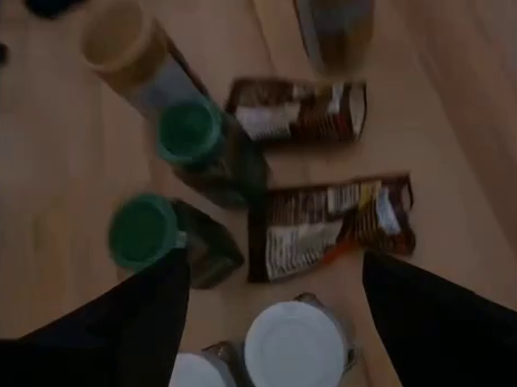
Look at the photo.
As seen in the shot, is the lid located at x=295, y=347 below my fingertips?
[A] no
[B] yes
B
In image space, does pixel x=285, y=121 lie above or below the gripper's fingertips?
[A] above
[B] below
A
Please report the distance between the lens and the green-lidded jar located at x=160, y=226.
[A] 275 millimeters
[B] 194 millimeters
B
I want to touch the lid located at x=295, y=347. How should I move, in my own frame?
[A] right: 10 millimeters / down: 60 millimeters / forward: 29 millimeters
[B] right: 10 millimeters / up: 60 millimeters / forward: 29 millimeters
A
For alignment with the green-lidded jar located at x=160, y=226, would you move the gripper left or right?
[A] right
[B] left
B
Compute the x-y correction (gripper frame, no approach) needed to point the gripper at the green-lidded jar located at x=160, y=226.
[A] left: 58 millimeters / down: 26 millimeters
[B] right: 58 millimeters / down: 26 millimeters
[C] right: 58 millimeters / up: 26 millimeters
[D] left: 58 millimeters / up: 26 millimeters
A
